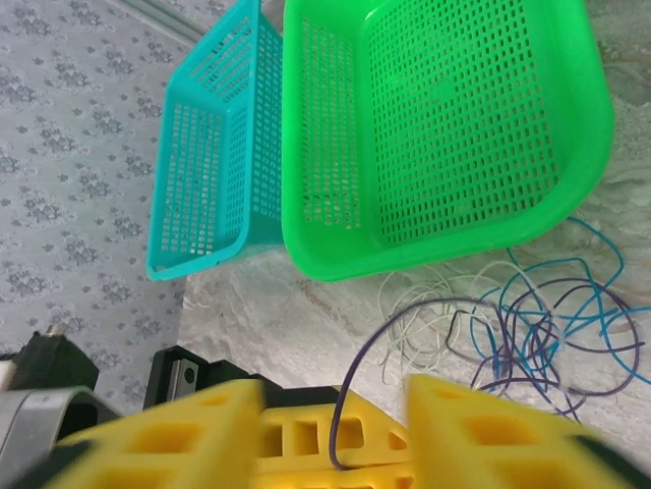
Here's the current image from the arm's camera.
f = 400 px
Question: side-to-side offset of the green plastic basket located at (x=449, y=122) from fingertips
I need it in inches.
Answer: Right by 4.6 inches.

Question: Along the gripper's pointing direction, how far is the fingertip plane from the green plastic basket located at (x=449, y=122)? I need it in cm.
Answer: 31.9 centimeters.

